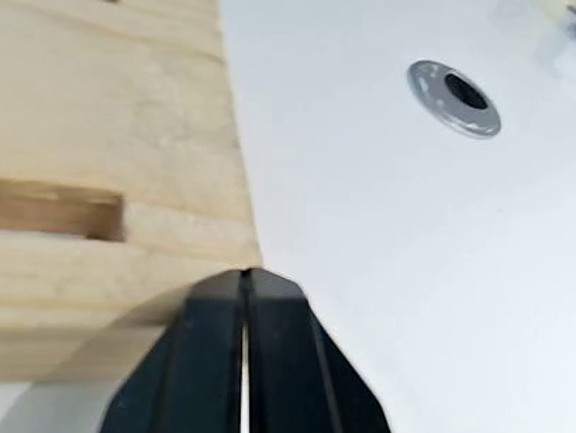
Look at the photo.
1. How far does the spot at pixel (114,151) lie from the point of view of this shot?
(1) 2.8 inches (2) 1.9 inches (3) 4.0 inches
3
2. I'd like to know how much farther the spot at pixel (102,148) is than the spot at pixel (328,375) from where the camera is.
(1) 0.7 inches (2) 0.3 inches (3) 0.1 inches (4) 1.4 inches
4
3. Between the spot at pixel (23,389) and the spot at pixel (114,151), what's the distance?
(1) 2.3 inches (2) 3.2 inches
1
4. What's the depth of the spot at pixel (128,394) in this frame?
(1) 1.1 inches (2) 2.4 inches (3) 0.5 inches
2
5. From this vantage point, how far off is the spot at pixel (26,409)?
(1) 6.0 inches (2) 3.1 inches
2
